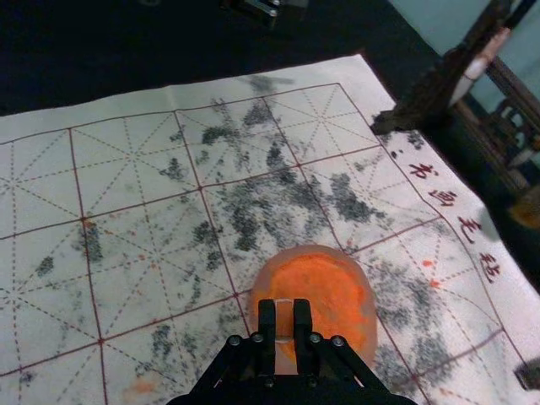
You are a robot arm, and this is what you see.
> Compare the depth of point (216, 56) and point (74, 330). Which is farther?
point (216, 56)
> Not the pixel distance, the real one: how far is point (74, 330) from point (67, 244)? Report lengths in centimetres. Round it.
7 centimeters
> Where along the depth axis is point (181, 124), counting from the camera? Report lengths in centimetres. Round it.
33 centimeters
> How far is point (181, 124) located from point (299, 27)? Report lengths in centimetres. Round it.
22 centimeters
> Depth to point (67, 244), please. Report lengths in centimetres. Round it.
25 centimeters
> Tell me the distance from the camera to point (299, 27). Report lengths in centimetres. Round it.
43 centimeters
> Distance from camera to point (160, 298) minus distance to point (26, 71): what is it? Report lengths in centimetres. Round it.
-9 centimeters
